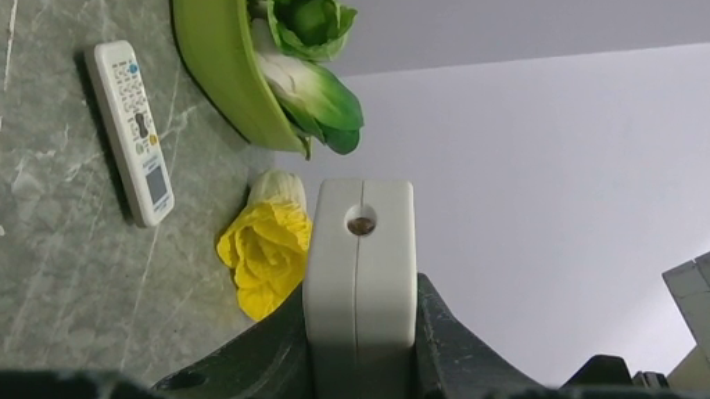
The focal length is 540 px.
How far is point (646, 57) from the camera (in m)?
0.999
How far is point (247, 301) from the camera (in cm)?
65.7
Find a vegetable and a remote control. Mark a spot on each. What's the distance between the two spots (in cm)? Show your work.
Vegetable: pixel (323, 108), depth ≈ 64.2 cm
Remote control: pixel (114, 69), depth ≈ 36.3 cm
Difference across the image ≈ 10.9 cm
Depth difference = 64.2 - 36.3 = 27.9 cm
Total distance = sqrt(difference across the image^2 + depth difference^2) = sqrt(10.9^2 + 27.9^2) = 30.0 cm
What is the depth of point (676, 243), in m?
0.917
